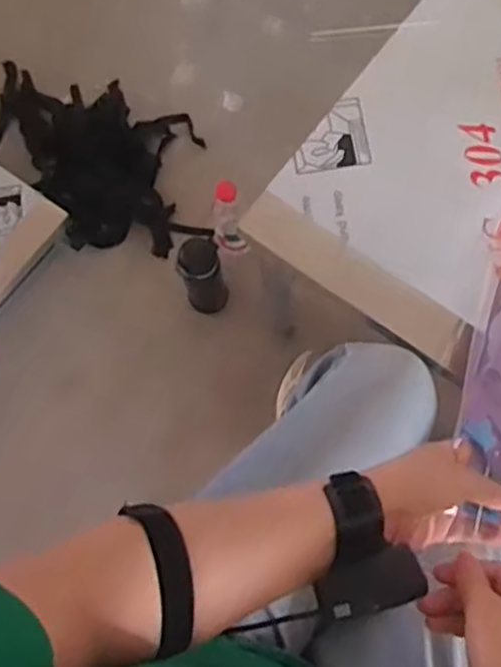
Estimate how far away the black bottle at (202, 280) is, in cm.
113.9
